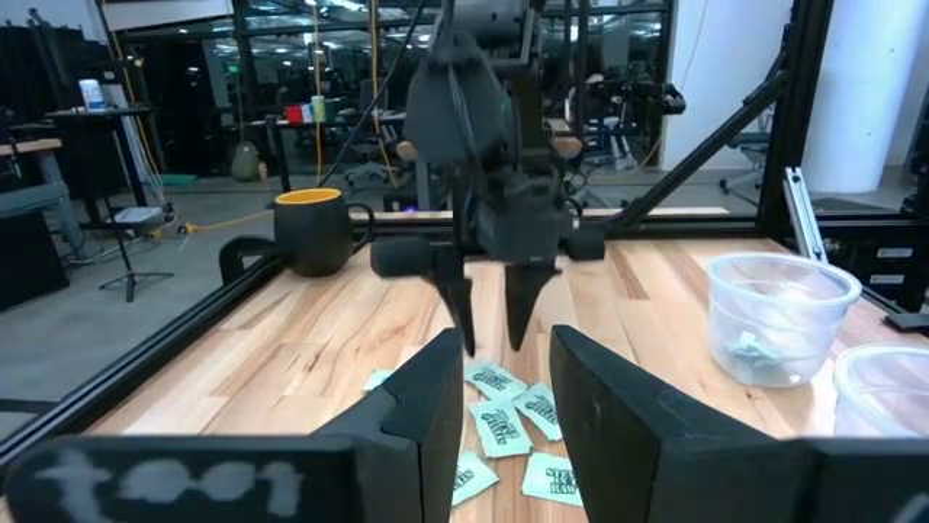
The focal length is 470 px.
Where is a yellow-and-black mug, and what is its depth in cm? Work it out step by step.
Location: (317, 247)
Edges: (324, 188), (324, 275)
Apparent size = 275 − 188 = 87 px
Real size ≈ 12.1 cm
Distance = focal length × real size / apparent size = 470 × 12.1 / 87 = 65.4 cm
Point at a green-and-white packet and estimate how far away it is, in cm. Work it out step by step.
Location: (504, 438)
Edges: (479, 435), (521, 422)
Apparent size = √((521 − 479)² + (435 − 422)²) = 44 px
Real size ≈ 3.3 cm
Distance = focal length × real size / apparent size = 470 × 3.3 / 44 = 35.2 cm
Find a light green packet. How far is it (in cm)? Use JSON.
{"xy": [533, 401], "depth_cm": 37.5}
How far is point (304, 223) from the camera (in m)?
0.611
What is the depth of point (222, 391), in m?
0.407
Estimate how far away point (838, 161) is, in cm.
340.0
